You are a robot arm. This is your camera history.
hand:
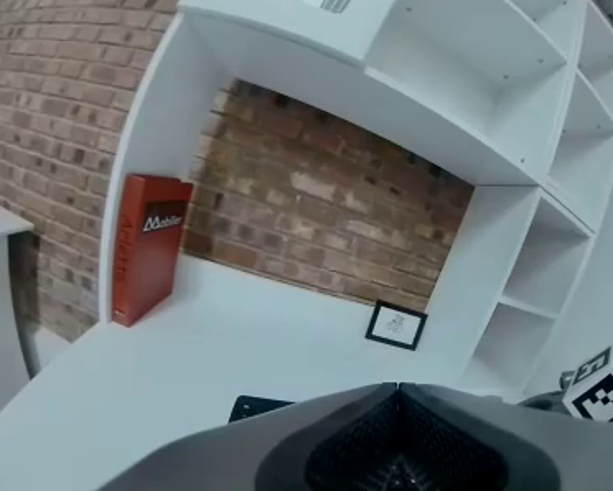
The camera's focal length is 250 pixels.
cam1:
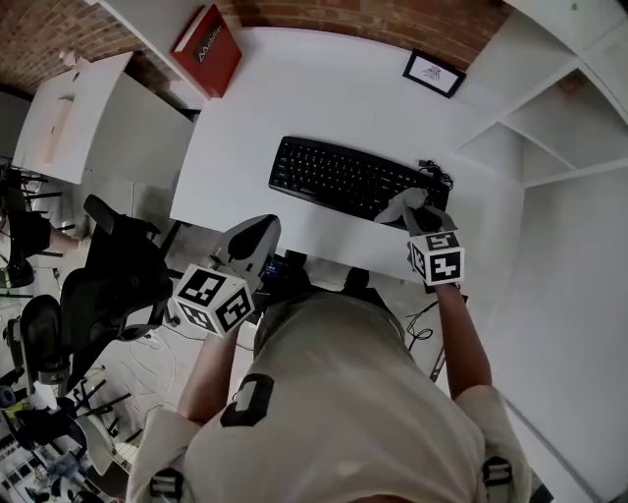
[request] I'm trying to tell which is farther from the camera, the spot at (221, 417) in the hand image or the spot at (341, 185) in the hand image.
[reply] the spot at (341, 185) in the hand image
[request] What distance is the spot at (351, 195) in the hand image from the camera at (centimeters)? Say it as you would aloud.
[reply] sixty-seven centimetres
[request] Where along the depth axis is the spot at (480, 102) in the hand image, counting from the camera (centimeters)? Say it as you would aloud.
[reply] fifty-three centimetres
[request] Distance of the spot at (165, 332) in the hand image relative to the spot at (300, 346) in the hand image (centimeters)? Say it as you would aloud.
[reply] twenty-seven centimetres
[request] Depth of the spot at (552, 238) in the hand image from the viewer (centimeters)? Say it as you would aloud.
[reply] forty-nine centimetres
